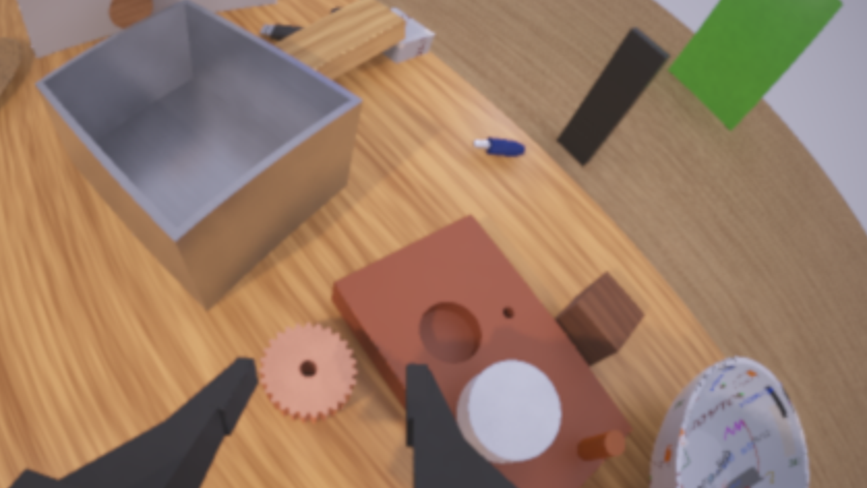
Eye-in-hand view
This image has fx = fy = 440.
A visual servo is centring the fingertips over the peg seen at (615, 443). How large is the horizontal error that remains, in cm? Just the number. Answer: 12
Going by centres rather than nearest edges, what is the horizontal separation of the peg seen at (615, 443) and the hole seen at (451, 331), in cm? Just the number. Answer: 9
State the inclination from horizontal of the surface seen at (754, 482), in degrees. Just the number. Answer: 42
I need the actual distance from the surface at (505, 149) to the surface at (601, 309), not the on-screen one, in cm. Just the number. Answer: 13
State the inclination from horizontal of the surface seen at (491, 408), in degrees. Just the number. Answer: 0
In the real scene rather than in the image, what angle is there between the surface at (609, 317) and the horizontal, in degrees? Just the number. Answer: 0
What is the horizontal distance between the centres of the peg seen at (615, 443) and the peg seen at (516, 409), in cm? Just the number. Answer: 5
